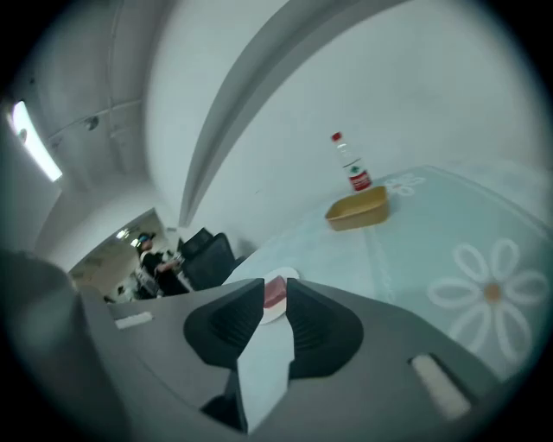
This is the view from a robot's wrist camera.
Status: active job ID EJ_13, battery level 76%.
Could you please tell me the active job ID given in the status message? The active job ID is EJ_13.
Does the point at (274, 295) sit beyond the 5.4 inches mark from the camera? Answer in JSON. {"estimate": true}
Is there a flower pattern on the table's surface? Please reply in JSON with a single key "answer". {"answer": "yes"}
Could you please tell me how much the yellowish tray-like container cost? I'm sorry, but the photo can't show what the container cost.
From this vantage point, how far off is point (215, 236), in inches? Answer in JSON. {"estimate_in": 43.3}
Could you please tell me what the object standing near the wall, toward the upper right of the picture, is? A plastic bottle with a red cap
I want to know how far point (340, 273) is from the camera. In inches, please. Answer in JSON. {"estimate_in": 8.6}
